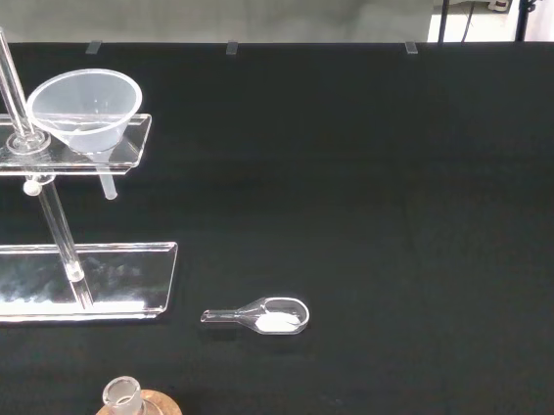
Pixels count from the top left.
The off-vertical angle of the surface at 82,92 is 25 degrees.
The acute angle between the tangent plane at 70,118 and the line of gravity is 74 degrees.
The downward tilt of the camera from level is 43 degrees.
